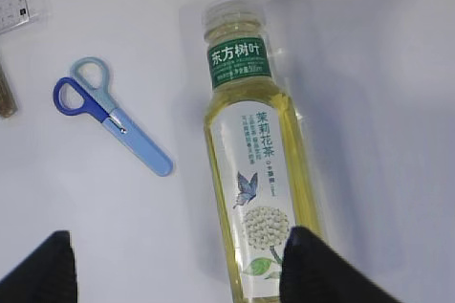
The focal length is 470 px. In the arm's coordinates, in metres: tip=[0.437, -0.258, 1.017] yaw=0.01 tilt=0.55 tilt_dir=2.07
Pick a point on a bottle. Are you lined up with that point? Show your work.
Bottle: at (265, 195)
Going straight down, the gripper lands at: (248, 198)
Error right in the image ≈ 0.010 m
Error up in the image ≈ 0.002 m
Image right, in the arm's axes = (cos(yaw), sin(yaw)) = (cos(0.01), sin(0.01)) = (1.000, 0.010)
Image up, in the arm's axes = (-sin(yaw), cos(yaw)) = (-0.010, 1.000)
Move = error right · image right + error up · image up = 0.010 · (1.000, 0.010) + 0.002 · (-0.010, 1.000) = (0.010, 0.002) m
Goal = tip + move = (0.437, -0.258) + (0.010, 0.002) = (0.447, -0.256) m
Distance to move = √(0.010² + 0.002²) = 0.010 m
Lined up (within 0.02 m)? 0.010 < 0.02, so yes
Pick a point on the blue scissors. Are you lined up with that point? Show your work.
Blue scissors: at (98, 104)
Going straight down, the gripper lands at: (248, 198)
Error right in the image ≈ -0.127 m
Error up in the image ≈ 0.070 m
Image right, in the arm's axes = (cos(yaw), sin(yaw)) = (cos(0.01), sin(0.01)) = (1.000, 0.010)
Image up, in the arm's axes = (-sin(yaw), cos(yaw)) = (-0.010, 1.000)
Move = error right · image right + error up · image up = -0.127 · (1.000, 0.010) + 0.070 · (-0.010, 1.000) = (-0.128, 0.069) m
Goal = tip + move = (0.437, -0.258) + (-0.128, 0.069) = (0.309, -0.189) m
Distance to move = √((-0.128)² + 0.069²) = 0.145 m
Lined up (within 0.02 m)? 0.145 ≥ 0.02, so no
